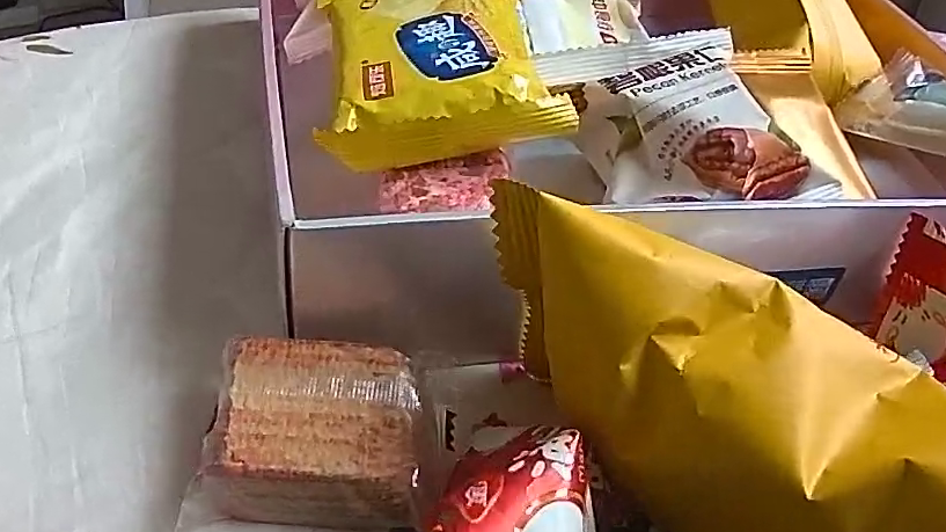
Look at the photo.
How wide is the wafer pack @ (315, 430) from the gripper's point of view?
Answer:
4.3 centimeters
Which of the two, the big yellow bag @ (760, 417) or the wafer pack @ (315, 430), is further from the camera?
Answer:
the wafer pack
